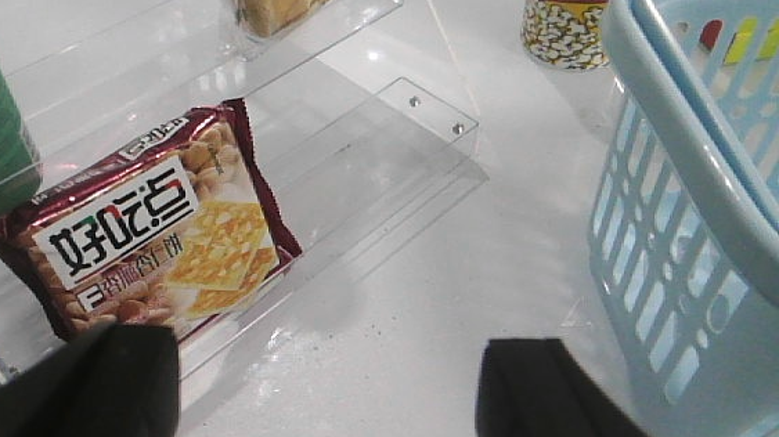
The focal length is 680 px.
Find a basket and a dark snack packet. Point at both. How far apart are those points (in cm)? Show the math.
Basket: at (721, 210), depth ≈ 25.0 cm
Dark snack packet: at (165, 234), depth ≈ 36.0 cm
Gap in the image plane ≈ 23.2 cm
Depth gap = 36.0 - 25.0 = 11.0 cm
Straight-line distance = sqrt(gap in the image plane^2 + depth gap^2) = sqrt(23.2^2 + 11.0^2) = 25.7 cm
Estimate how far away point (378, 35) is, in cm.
62.8
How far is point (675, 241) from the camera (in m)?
0.33
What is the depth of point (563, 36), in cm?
56.4
